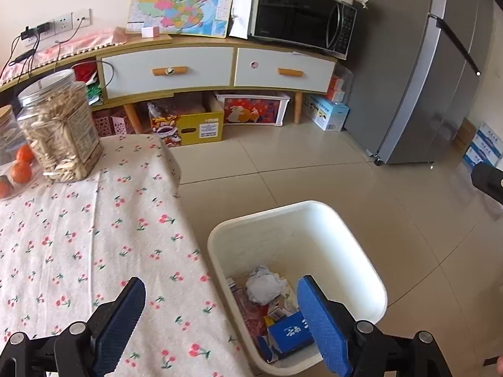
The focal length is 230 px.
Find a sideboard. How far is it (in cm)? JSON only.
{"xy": [210, 71], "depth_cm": 74.5}
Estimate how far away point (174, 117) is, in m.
0.78
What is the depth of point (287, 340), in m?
0.35
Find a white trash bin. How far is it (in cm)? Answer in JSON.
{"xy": [327, 253], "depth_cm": 38.9}
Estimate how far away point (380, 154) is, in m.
0.91
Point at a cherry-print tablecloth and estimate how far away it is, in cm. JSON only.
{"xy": [35, 257], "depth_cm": 21.5}
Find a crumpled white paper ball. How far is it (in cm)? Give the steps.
Location: (264, 284)
Opposite edges: (254, 302), (273, 272)
Apparent span = sqrt((273 - 254)^2 + (302 - 272)^2) = 36 px
Real span: about 6.9 cm
Depth = focal length * real span / apparent span = 230 * 6.9 / 36 = 44.1 cm
